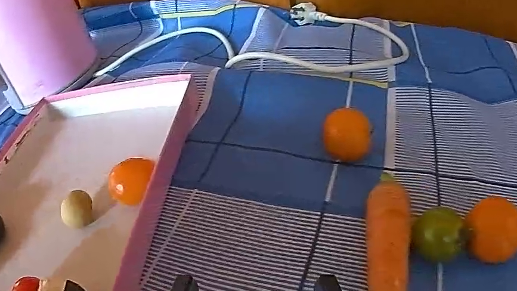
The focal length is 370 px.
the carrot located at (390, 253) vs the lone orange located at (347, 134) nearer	The carrot
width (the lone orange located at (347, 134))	3.6 cm
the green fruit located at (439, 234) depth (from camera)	18.3 cm
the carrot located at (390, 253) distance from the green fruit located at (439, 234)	3.1 cm
